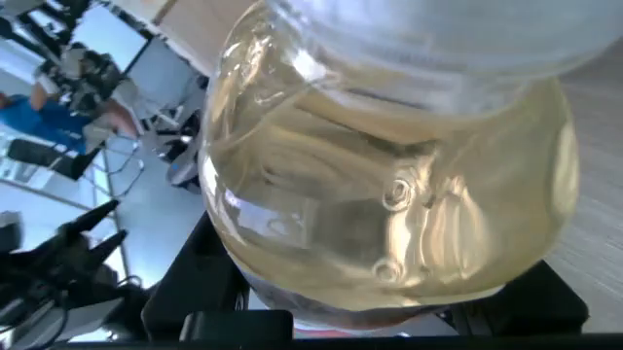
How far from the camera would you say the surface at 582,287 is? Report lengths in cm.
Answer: 31.1 cm
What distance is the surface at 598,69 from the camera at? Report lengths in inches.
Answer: 15.7 in
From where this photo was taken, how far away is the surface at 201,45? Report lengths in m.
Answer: 0.930 m
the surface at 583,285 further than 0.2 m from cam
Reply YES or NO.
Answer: YES
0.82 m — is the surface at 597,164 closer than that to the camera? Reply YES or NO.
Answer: YES
